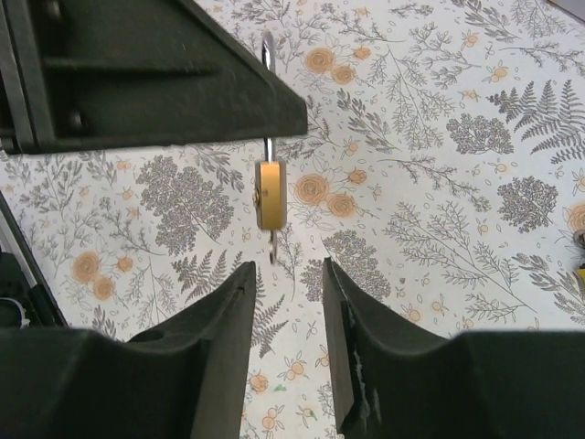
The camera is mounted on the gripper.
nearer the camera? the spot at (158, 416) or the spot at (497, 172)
the spot at (158, 416)

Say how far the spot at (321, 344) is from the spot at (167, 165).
approximately 11.7 inches

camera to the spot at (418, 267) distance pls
approximately 14.8 inches

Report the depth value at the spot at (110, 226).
approximately 18.3 inches

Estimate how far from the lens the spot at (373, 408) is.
approximately 2.5 inches

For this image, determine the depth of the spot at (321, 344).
approximately 14.7 inches

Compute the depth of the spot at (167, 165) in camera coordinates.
approximately 18.6 inches

